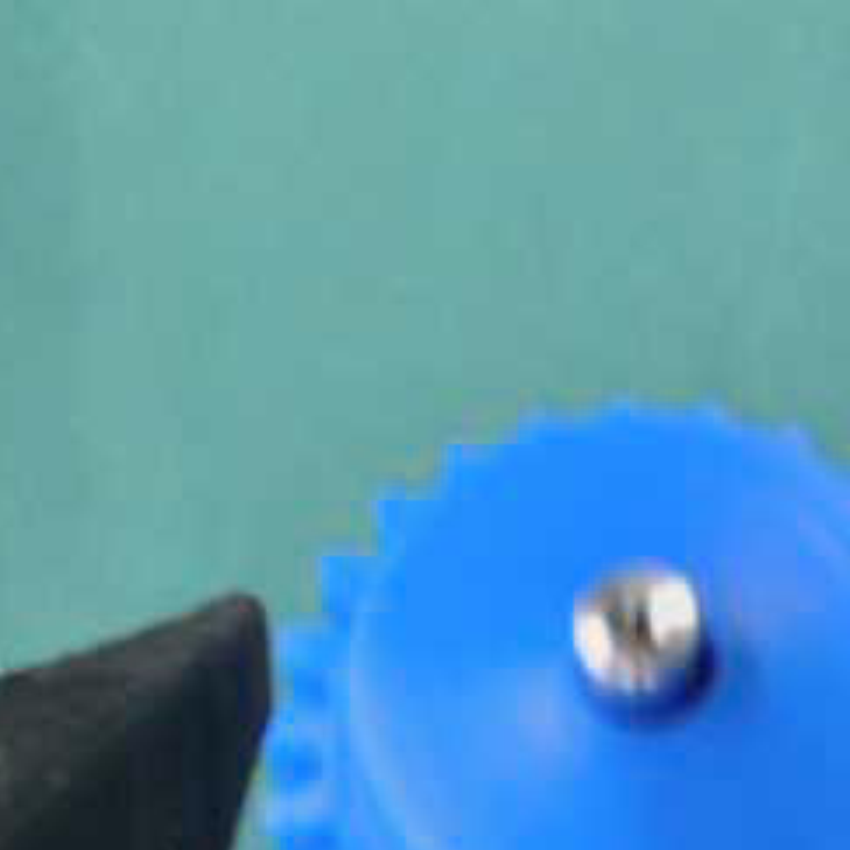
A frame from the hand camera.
Could you tell me the width of the shaft?
around 1.3 centimetres
Tell me how far into the scene the shaft sits, measured from the camera.
around 21.6 centimetres
